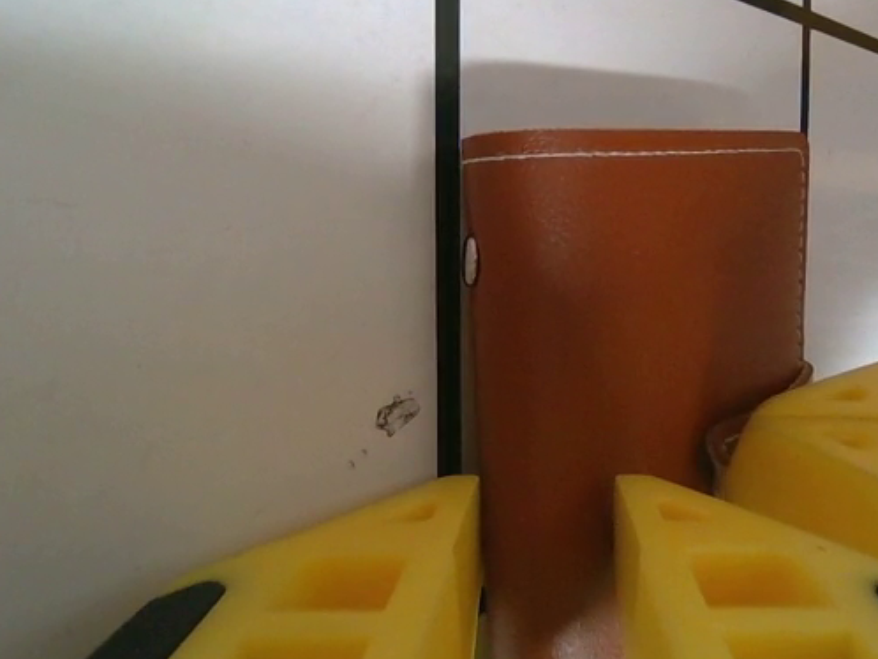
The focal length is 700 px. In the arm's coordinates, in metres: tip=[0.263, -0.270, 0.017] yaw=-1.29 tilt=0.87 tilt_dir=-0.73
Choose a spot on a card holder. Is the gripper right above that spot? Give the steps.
Card holder: pixel (630, 337)
Going straight down, the gripper lands at: (548, 506)
Error right in the image ≈ 0.010 m
Error up in the image ≈ 0.022 m
Image right, in the arm's axes = (cos(yaw), sin(yaw)) = (cos(-1.29), sin(-1.29)) = (0.277, -0.961)
Image up, in the arm's axes = (-sin(yaw), cos(yaw)) = (0.961, 0.277)
Move = error right × image right + error up × image up = 0.010 × (0.277, -0.961) + 0.022 × (0.961, 0.277) = (0.024, -0.004) m
Goal = tip + move = (0.263, -0.270) + (0.024, -0.004) = (0.287, -0.274) m
Length of the move = √(0.024² + (-0.004)²) = 0.024 m
Lined up (within 0.02 m)? 0.024 ≥ 0.02, so no
